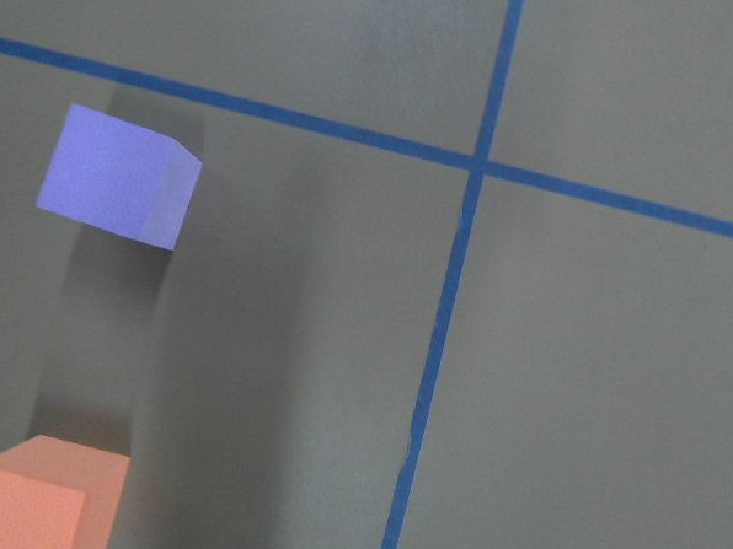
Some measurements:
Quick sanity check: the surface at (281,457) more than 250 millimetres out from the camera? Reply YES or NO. YES
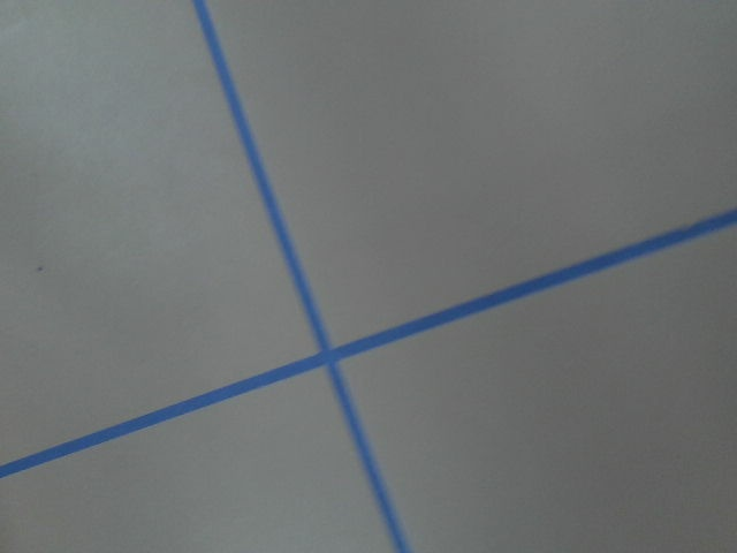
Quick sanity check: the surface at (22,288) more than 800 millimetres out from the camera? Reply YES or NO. NO
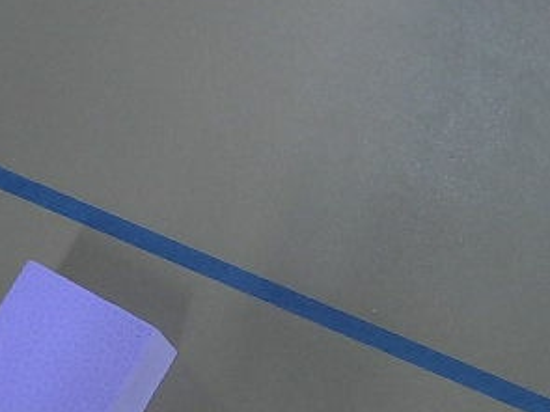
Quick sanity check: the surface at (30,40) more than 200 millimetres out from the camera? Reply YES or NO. YES
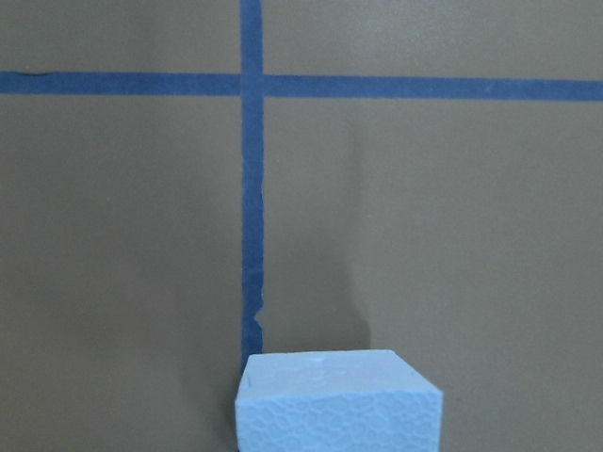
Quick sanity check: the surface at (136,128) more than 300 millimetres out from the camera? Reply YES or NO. NO
